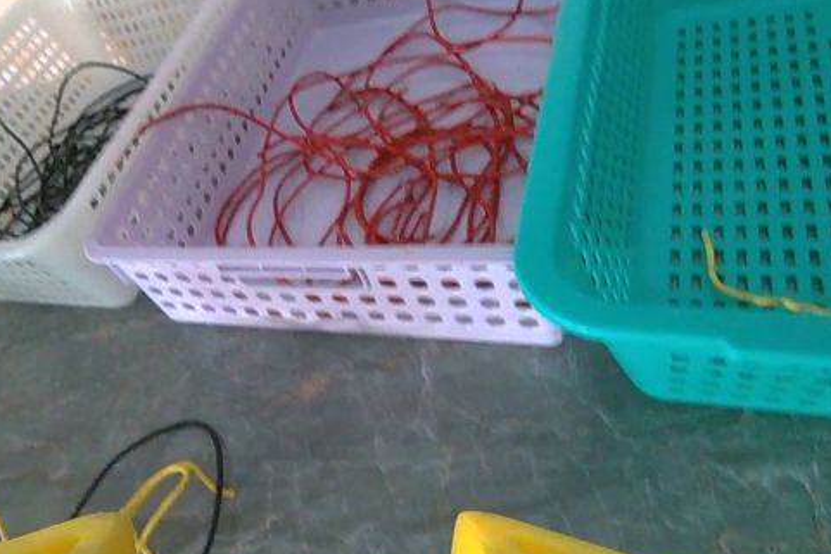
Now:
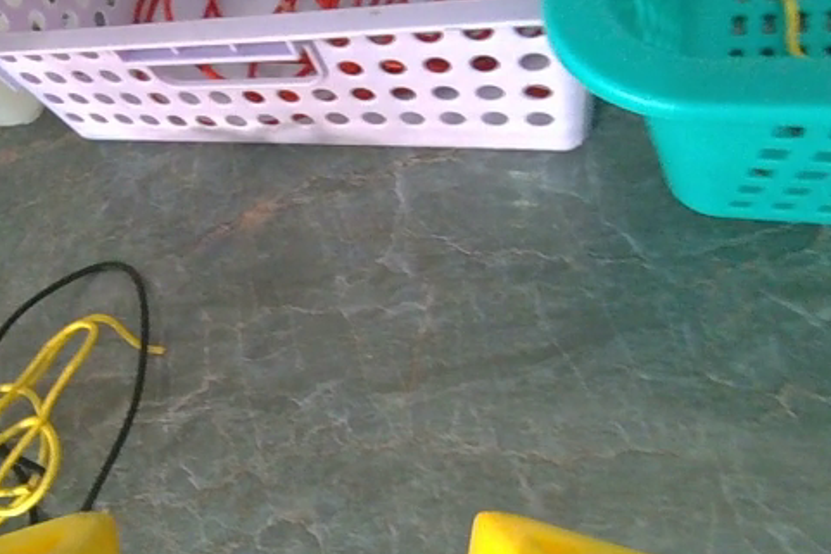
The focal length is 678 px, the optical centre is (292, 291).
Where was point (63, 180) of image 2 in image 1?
[153, 352]
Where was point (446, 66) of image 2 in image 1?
[457, 285]
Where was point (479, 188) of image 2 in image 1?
[486, 372]
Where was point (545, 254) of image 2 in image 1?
[537, 425]
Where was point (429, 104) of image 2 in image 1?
[446, 309]
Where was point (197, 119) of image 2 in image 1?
[267, 311]
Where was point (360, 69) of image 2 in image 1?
[394, 284]
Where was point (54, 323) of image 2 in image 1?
[143, 469]
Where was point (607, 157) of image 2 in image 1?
[582, 351]
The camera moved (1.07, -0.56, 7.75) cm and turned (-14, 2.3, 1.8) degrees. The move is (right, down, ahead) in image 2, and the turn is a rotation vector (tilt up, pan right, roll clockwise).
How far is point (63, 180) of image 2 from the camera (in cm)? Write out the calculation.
Match in image 1: (153, 352)
Lens distortion: small
Without the rotation = (153, 352) rotated by (14, -2.3, -1.8) degrees = (123, 190)
Disparity in x = 123 - 63 = 60 px
Pixels from centre = 123 - 292 = -169 px
Depth = (focal length · move right - pixels from centre · move ahead) / disparity = (678 · 1.07 - (-169) · 7.75) / 60 = (725.46 - (-1309.75)) / 60 = 2035.21 / 60 = 33.9 cm
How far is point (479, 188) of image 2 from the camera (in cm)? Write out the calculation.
Match in image 1: (486, 372)
Lens distortion: small
Without the rotation = (486, 372) rotated by (14, -2.3, -1.8) degrees = (457, 200)
Disparity in x = 457 - 479 = -22 px
Pixels from centre = 457 - 292 = 165 px
Depth = (focal length · move right - pixels from centre · move ahead) / disparity = (678 · 1.07 - 165 · 7.75) / (-22) = (725.46 - 1278.75) / (-22) = -553.29 / (-22) = 25.1 cm
